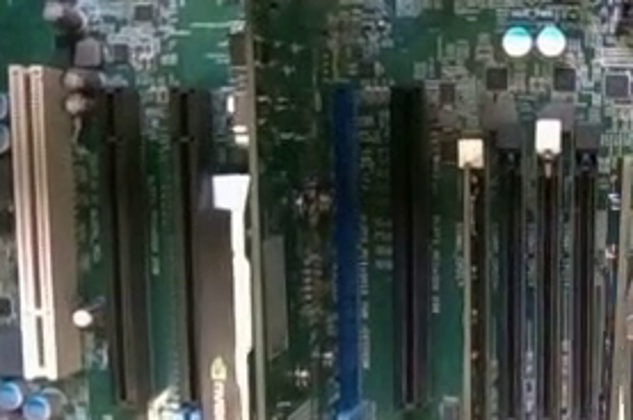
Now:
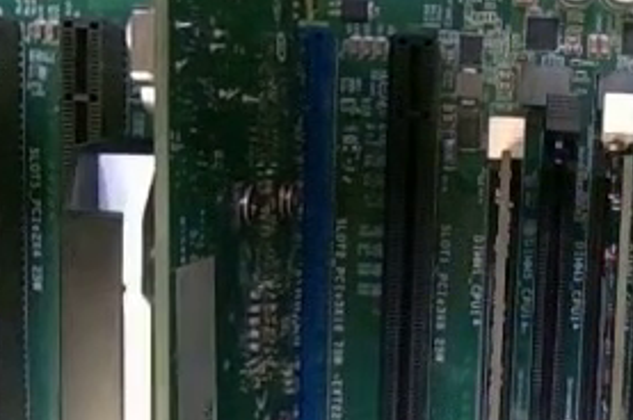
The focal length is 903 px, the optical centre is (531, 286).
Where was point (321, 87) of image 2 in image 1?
[345, 125]
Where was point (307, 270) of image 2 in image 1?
[340, 251]
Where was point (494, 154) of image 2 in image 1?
[461, 165]
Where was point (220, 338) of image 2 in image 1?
[288, 288]
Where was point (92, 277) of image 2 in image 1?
[214, 248]
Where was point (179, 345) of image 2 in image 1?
[266, 288]
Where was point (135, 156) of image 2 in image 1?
[236, 175]
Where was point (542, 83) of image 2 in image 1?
[498, 114]
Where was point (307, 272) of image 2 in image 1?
[340, 252]
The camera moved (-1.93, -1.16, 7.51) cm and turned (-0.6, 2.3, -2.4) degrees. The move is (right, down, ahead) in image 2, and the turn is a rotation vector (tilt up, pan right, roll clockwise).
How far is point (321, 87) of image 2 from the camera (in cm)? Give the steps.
Same point in image 1: (345, 125)
Lens distortion: small
Corrected for the turn = (345, 125) rotated by (0.6, -2.3, 2.4) degrees = (314, 105)
Shift in y = 105 - 87 = 18 px
Pixels from centre = 105 - 286 = -181 px
Depth = (focal length * move down - pixels from centre * move ahead) / shift = (903 * (-1.16) - (-181) * 7.51) / 18 = (-1047.48 - (-1359.31)) / 18 = 311.83 / 18 = 17.3 cm
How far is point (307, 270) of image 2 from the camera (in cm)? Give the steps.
Same point in image 1: (340, 251)
Lens distortion: small
Corrected for the turn = (340, 251) rotated by (0.6, -2.3, 2.4) degrees = (304, 232)
Shift in y = 232 - 270 = -38 px
Pixels from centre = 232 - 286 = -54 px
Depth = (focal length * move down - pixels from centre * move ahead) / shift = (903 * (-1.16) - (-54) * 7.51) / (-38) = (-1047.48 - (-405.54)) / (-38) = -641.94 / (-38) = 16.9 cm
